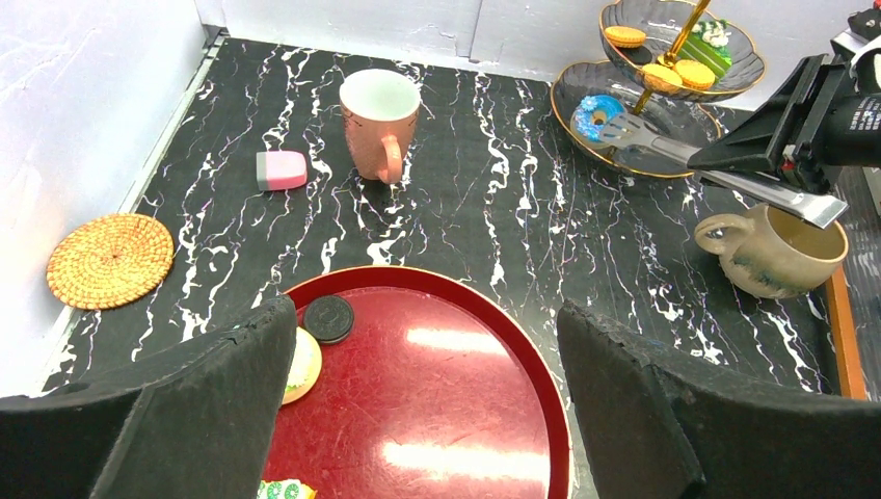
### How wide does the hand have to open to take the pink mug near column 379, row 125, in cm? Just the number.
7.3

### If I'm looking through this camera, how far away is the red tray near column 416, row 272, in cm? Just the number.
43.4

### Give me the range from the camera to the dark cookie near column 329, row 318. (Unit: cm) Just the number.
40.7

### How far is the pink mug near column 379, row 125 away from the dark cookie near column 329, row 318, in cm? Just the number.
19.2

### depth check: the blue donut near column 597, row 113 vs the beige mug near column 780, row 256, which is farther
blue donut

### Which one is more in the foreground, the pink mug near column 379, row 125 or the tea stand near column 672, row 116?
pink mug

